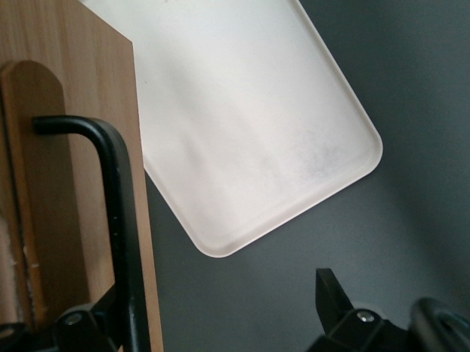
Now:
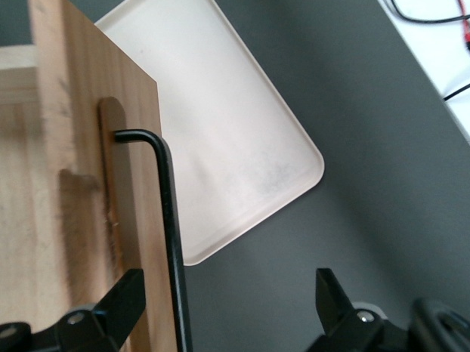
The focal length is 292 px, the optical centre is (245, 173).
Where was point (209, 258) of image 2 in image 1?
[240, 250]
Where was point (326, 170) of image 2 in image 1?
[385, 154]
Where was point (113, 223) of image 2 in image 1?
moved
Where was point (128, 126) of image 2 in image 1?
moved
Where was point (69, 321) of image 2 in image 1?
on the gripper
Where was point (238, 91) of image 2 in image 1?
[283, 55]
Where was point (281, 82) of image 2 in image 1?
[337, 45]
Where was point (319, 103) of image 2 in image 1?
[381, 72]
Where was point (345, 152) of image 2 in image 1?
[408, 134]
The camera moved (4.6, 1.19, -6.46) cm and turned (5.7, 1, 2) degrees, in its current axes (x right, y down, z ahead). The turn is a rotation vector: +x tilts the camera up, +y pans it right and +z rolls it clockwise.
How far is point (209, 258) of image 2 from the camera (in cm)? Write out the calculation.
In image 1: (240, 250)
Lens distortion: small
Without the rotation = (240, 250) rotated by (-5.7, -1, -2) degrees = (238, 282)
Shift in x = 238 − 209 = 29 px
Pixels from centre = 238 − 245 = -7 px
Depth = (focal length × move right − pixels from centre × move ahead) ÷ shift = (292 × 4.6 − (-7) × (-6.46)) ÷ 29 = (1343.2 − 45.22) ÷ 29 = 1297.98 ÷ 29 = 44.8 cm
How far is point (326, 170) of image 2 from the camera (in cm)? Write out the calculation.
In image 1: (385, 154)
Lens distortion: small
Without the rotation = (385, 154) rotated by (-5.7, -1, -2) degrees = (378, 178)
Shift in x = 378 − 326 = 52 px
Pixels from centre = 378 − 245 = 133 px
Depth = (focal length × move right − pixels from centre × move ahead) ÷ shift = (292 × 4.6 − 133 × (-6.46)) ÷ 52 = (1343.2 − (-859.18)) ÷ 52 = 2202.38 ÷ 52 = 42.4 cm
